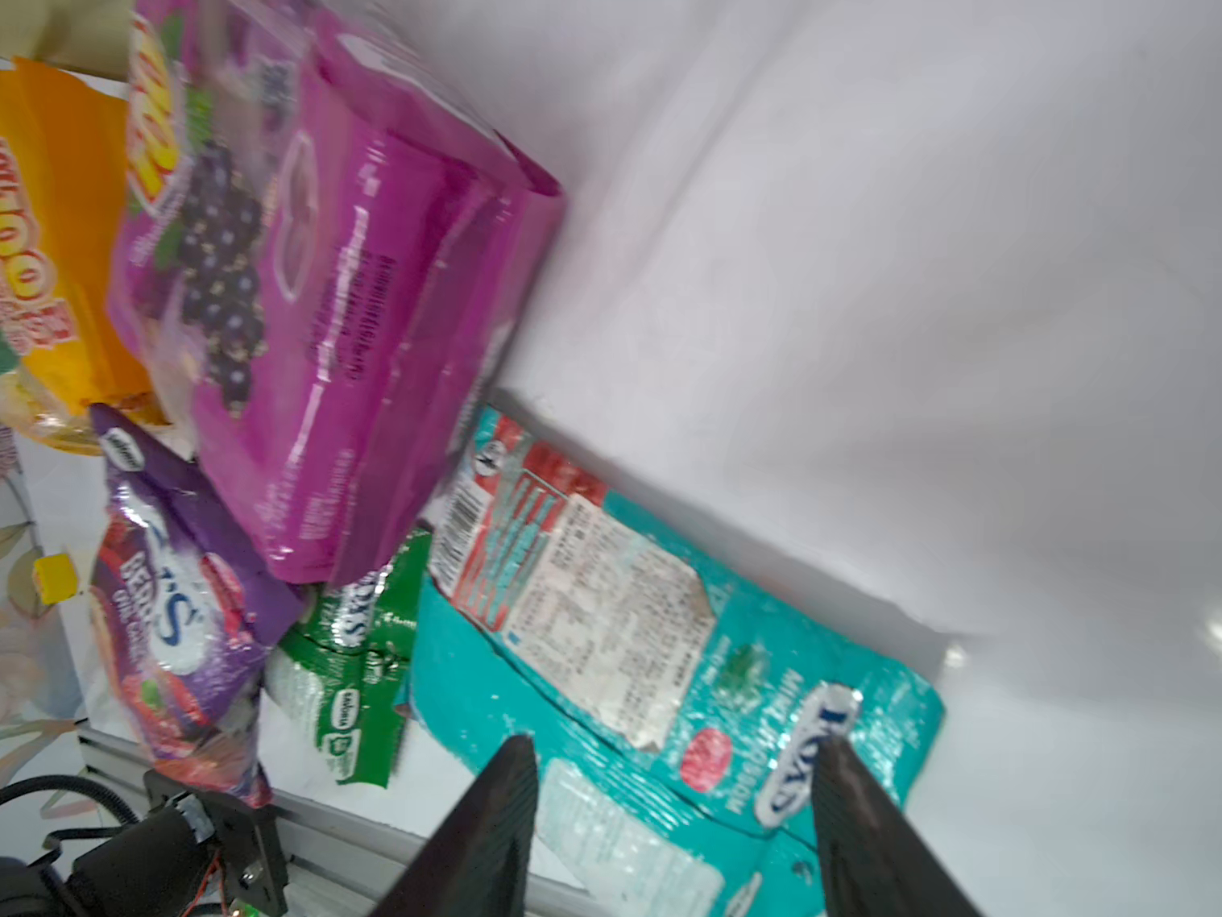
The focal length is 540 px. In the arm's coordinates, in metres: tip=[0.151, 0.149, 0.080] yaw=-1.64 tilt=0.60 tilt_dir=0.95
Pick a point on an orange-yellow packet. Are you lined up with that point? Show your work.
Orange-yellow packet: at (37, 199)
Where the gripper would land if lowered straight down: (759, 645)
Offset right in the picture ≈ -0.292 m
Offset up in the picture ≈ 0.125 m
Picture right, in the arm's axes = (cos(yaw), sin(yaw)) = (cos(-1.64), sin(-1.64)) = (-0.069, -0.998)
Picture up, in the arm's axes = (-sin(yaw), cos(yaw)) = (0.998, -0.069)
Move = offset right × picture right + offset up × picture up = -0.292 × (-0.069, -0.998) + 0.125 × (0.998, -0.069) = (0.145, 0.283) m
Target = tip + move = (0.151, 0.149) + (0.145, 0.283) = (0.296, 0.432) m
Distance to move = √(0.145² + 0.283²) = 0.318 m
Lined up (within 0.02 m)? 0.318 ≥ 0.02, so no
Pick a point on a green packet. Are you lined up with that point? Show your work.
Green packet: at (337, 666)
Where the gripper would land if lowered straight down: (759, 645)
Offset right in the picture ≈ -0.185 m
Offset up in the picture ≈ -0.055 m
Picture right, in the arm's axes = (cos(yaw), sin(yaw)) = (cos(-1.64), sin(-1.64)) = (-0.069, -0.998)
Picture up, in the arm's axes = (-sin(yaw), cos(yaw)) = (0.998, -0.069)
Move = offset right × picture right + offset up × picture up = -0.185 × (-0.069, -0.998) + (-0.055) × (0.998, -0.069) = (-0.042, 0.188) m
Target = tip + move = (0.151, 0.149) + (-0.042, 0.188) = (0.109, 0.337) m
Distance to move = √((-0.042)² + 0.188²) = 0.193 m
Lined up (within 0.02 m)? 0.193 ≥ 0.02, so no
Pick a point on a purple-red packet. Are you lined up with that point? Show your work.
Purple-red packet: at (192, 612)
Where the gripper would land if lowered straight down: (759, 645)
Offset right in the picture ≈ -0.197 m
Offset up in the picture ≈ -0.019 m, ignoring height (the point only appears above the landing spot because of the viewpoint)
Picture right, in the arm's axes = (cos(yaw), sin(yaw)) = (cos(-1.64), sin(-1.64)) = (-0.069, -0.998)
Picture up, in the arm's axes = (-sin(yaw), cos(yaw)) = (0.998, -0.069)
Move = offset right × picture right + offset up × picture up = -0.197 × (-0.069, -0.998) + (-0.019) × (0.998, -0.069) = (-0.005, 0.198) m
Target = tip + move = (0.151, 0.149) + (-0.005, 0.198) = (0.146, 0.347) m
Distance to move = √((-0.005)² + 0.198²) = 0.198 m
Lined up (within 0.02 m)? 0.198 ≥ 0.02, so no
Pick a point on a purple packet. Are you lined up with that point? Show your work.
Purple packet: at (327, 263)
Where the gripper would land if lowered straight down: (759, 645)
Offset right in the picture ≈ -0.091 m
Offset up in the picture ≈ 0.086 m
Picture right, in the arm's axes = (cos(yaw), sin(yaw)) = (cos(-1.64), sin(-1.64)) = (-0.069, -0.998)
Picture up, in the arm's axes = (-sin(yaw), cos(yaw)) = (0.998, -0.069)
Move = offset right × picture right + offset up × picture up = -0.091 × (-0.069, -0.998) + 0.086 × (0.998, -0.069) = (0.092, 0.085) m
Target = tip + move = (0.151, 0.149) + (0.092, 0.085) = (0.243, 0.234) m
Distance to move = √(0.092² + 0.085²) = 0.125 m
Lined up (within 0.02 m)? 0.125 ≥ 0.02, so no
